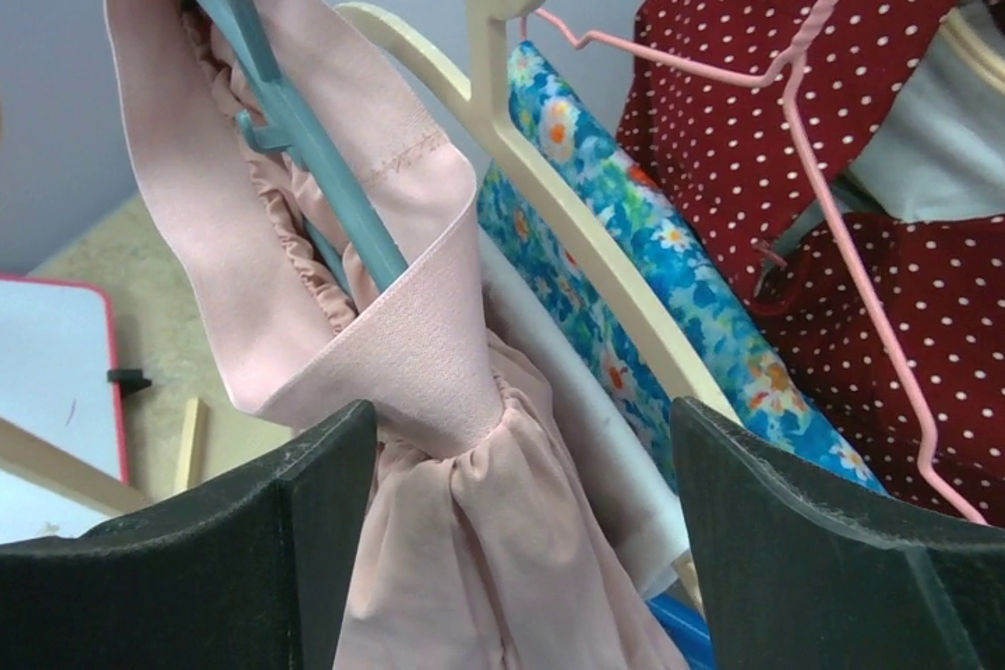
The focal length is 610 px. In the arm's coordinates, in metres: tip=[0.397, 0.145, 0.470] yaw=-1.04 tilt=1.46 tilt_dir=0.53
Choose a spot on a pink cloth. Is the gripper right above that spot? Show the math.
Pink cloth: pixel (490, 586)
Going straight down, the gripper lands at: (522, 423)
Offset right in the image ≈ -0.009 m
Offset up in the image ≈ -0.034 m
Image right, in the arm's axes = (cos(yaw), sin(yaw)) = (cos(-1.04), sin(-1.04)) = (0.506, -0.862)
Image up, in the arm's axes = (-sin(yaw), cos(yaw)) = (0.862, 0.506)
Move = offset right × image right + offset up × image up = -0.009 × (0.506, -0.862) + (-0.034) × (0.862, 0.506) = (-0.034, -0.009) m
Goal = tip + move = (0.397, 0.145) + (-0.034, -0.009) = (0.363, 0.136) m
Distance to move = √((-0.034)² + (-0.009)²) = 0.035 m
Lined up (within 0.02 m)? 0.035 ≥ 0.02, so no
